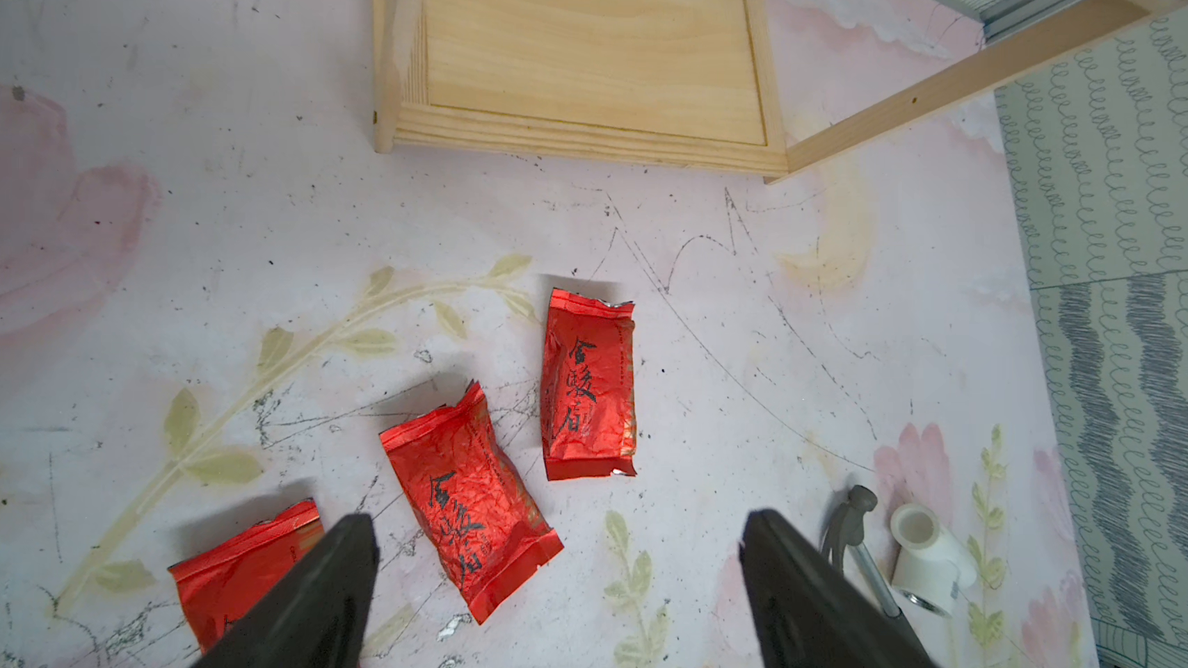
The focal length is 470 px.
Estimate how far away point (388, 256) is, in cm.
25.6
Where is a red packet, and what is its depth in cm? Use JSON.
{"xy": [478, 515], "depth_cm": 22.6}
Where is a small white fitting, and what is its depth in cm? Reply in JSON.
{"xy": [937, 567], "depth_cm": 34.8}
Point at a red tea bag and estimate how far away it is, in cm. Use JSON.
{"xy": [222, 582], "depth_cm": 19.7}
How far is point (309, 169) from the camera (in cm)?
24.7
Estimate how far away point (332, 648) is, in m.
0.08
